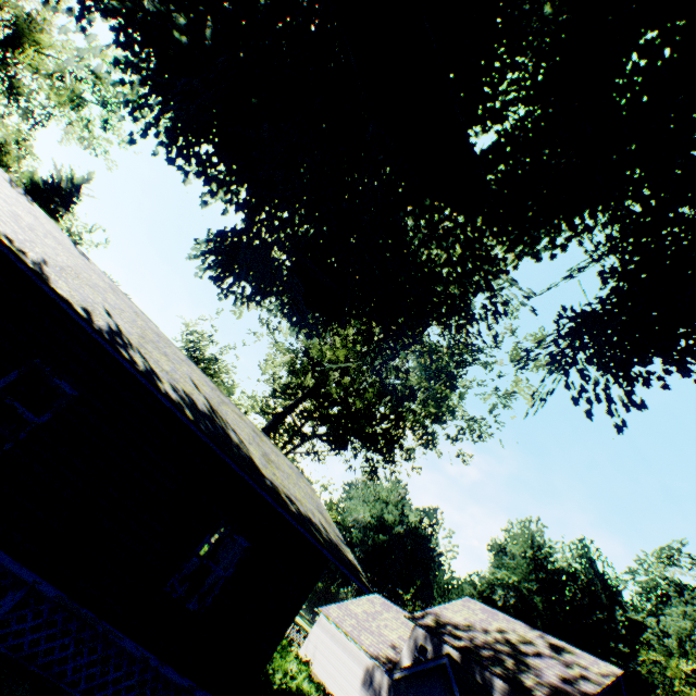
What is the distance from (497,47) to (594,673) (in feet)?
103

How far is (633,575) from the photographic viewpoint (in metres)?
51.2

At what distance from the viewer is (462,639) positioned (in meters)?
23.7

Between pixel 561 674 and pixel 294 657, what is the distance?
17.7 metres

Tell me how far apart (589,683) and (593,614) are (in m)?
41.6

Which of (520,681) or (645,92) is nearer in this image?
(645,92)

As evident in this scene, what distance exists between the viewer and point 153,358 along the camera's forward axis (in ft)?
26.7

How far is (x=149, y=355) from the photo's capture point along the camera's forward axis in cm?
803

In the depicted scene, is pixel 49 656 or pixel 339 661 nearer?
pixel 49 656

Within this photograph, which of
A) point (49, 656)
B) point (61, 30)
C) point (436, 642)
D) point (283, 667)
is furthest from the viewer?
point (436, 642)

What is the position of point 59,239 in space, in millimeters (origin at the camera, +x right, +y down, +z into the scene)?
(-8180, -3066, 9859)

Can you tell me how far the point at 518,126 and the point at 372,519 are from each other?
77524mm

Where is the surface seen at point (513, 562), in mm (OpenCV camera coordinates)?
(26151, 33868, 54875)

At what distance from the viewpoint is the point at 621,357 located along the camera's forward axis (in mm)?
6680

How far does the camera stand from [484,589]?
173ft

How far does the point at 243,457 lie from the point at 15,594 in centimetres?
422

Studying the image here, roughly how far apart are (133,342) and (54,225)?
22.7 feet

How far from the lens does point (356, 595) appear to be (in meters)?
79.2

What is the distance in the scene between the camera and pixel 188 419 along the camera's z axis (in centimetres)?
682

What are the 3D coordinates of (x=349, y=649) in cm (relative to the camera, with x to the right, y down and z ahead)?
(13, 2412, 2781)

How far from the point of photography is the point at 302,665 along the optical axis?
1295cm

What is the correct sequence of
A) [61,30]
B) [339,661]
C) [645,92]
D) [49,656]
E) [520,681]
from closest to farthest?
[49,656] < [645,92] < [61,30] < [520,681] < [339,661]
